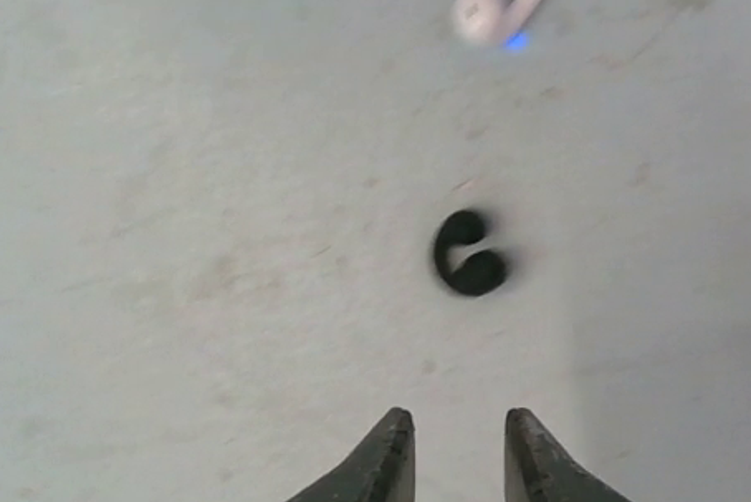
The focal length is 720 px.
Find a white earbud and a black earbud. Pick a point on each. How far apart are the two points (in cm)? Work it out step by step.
White earbud: at (490, 19), depth: about 20.6 cm
Black earbud: at (485, 270), depth: about 22.2 cm
Gap across the image: about 7.2 cm
Depth gap = 22.2 - 20.6 = 1.6 cm
Distance = sqrt(gap across the image^2 + depth gap^2) = sqrt(7.2^2 + 1.6^2) = 7.4 cm
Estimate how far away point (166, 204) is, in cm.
22.6
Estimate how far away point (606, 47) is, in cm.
21.9
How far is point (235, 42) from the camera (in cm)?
22.0
